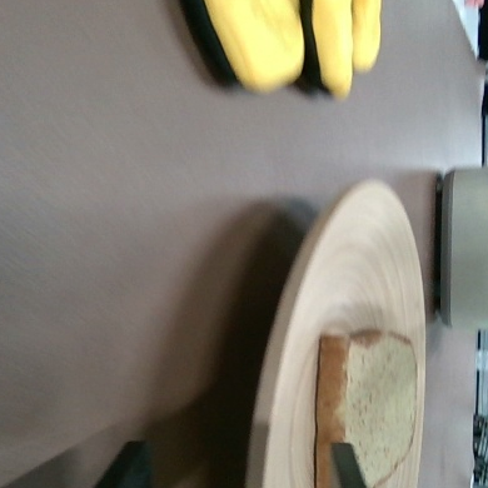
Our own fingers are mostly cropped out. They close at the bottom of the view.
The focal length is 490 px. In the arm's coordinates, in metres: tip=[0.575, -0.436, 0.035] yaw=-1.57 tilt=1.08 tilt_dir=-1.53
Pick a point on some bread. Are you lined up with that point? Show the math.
Bread: pixel (367, 367)
Spot straight below the gripper: (145, 463)
Error right in the picture: about 0.173 m
Error up in the picture: about 0.009 m
Picture right, in the arm's axes = (cos(yaw), sin(yaw)) = (cos(-1.57), sin(-1.57)) = (0.001, -1.000)
Picture up, in the arm's axes = (-sin(yaw), cos(yaw)) = (1.000, 0.001)
Move = error right * picture right + error up * picture up = 0.173 * (0.001, -1.000) + 0.009 * (1.000, 0.001) = (0.009, -0.173) m
Goal = tip + move = (0.575, -0.436) + (0.009, -0.173) = (0.584, -0.609) m
Distance to move = sqrt(0.009^2 + (-0.173)^2) = 0.173 m
Lined up (within 0.02 m)? 0.173 >= 0.02, so no
